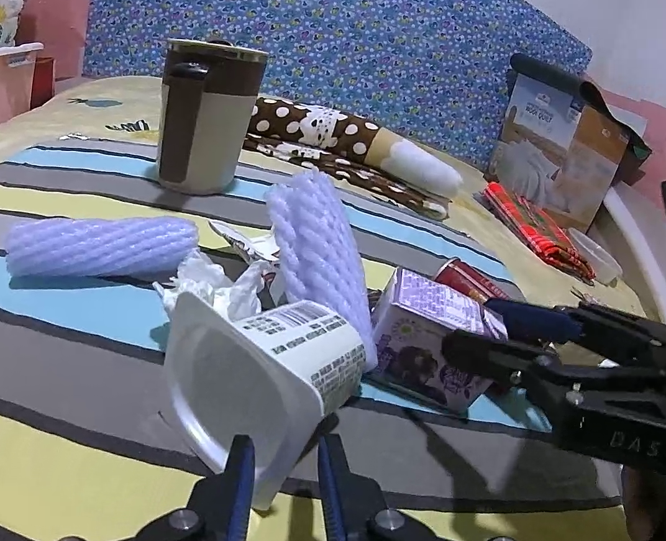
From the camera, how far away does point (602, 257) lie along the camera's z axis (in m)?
1.112

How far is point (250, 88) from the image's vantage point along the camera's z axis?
291 mm

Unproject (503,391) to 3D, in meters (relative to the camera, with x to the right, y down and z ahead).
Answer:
(0.117, 0.075, 0.231)

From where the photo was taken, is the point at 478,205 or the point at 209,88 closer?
the point at 209,88

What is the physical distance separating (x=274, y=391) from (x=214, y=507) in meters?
0.044

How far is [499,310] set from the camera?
0.198m

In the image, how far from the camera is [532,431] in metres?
0.208

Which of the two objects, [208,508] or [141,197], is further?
[141,197]

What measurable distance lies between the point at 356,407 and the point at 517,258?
0.686 m

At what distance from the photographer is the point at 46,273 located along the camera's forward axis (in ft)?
0.544

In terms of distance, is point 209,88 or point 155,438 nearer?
point 155,438

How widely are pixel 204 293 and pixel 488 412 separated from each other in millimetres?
176

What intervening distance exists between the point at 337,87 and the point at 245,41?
0.368 meters

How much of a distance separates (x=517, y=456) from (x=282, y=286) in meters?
0.164

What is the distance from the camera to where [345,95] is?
1.325 metres

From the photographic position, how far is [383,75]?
1.295 meters

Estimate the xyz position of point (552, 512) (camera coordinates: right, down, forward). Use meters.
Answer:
(0.130, 0.125, 0.158)

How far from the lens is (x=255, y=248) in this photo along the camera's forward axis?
0.761ft

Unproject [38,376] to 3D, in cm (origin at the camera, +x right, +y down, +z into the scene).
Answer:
(-12.7, 4.0, 12.5)

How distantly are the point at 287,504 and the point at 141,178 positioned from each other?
0.310 m

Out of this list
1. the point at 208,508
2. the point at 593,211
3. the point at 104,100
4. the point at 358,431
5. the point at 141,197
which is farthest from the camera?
the point at 593,211

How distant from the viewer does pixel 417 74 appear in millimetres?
1299

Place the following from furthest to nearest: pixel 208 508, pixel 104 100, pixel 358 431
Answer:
1. pixel 104 100
2. pixel 358 431
3. pixel 208 508
